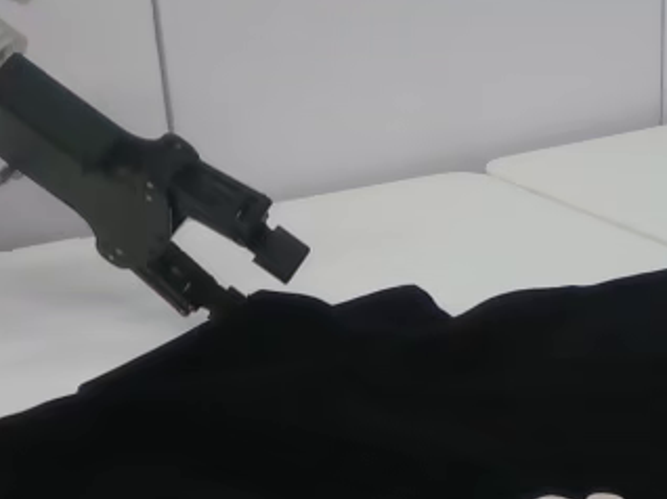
Input: Which is nearer to us in this shot, the spot at pixel [596, 435] or the spot at pixel [294, 70]?
Output: Closer: the spot at pixel [596, 435]
Input: What is the distance between the camera and the spot at pixel [351, 53], in meters?
Output: Roughly 0.871 metres from the viewpoint.
Input: How far is it from the spot at pixel [481, 474] over to the spot at pixel [517, 95], in meters?
Output: They're about 0.513 metres apart.
